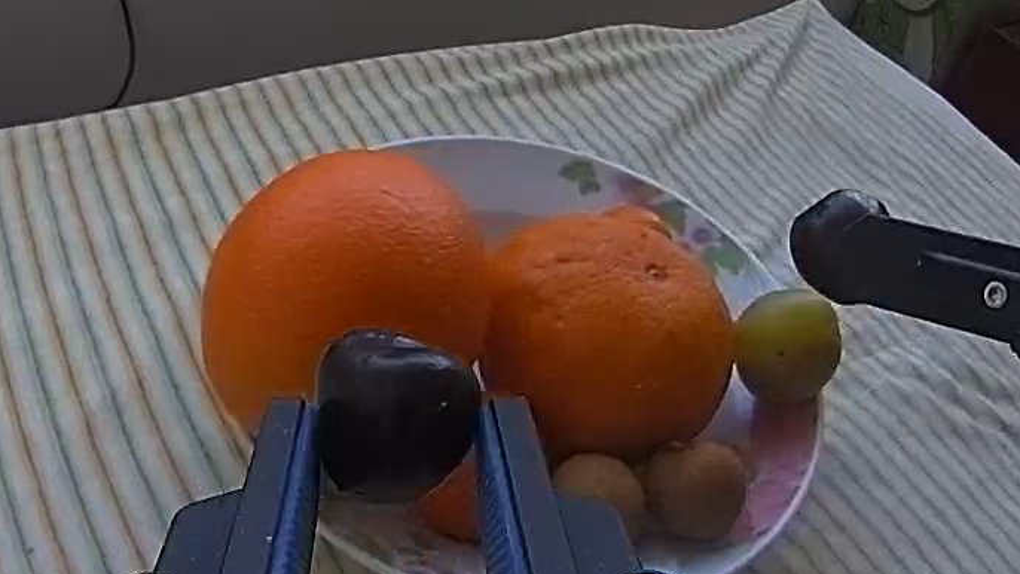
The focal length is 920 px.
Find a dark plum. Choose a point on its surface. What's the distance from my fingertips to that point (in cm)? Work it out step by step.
Where the fingertips would meet: pixel (396, 428), depth ≈ 13.1 cm
Dark plum: pixel (394, 415), depth ≈ 11.4 cm
Forward = object depth - fingertip depth = 11.4 - 13.1 = -1.7 cm
Right of the fingertips ≈ 0.0 cm
Down from the fingertips ≈ -0.6 cm
Total distance = sqrt(forward^2 + right^2 + down^2) = sqrt((-1.7)^2 + 0.0^2 + (-0.6)^2) = 1.8 cm
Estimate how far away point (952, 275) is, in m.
0.143
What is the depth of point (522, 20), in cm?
69.6
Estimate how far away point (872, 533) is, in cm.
24.4
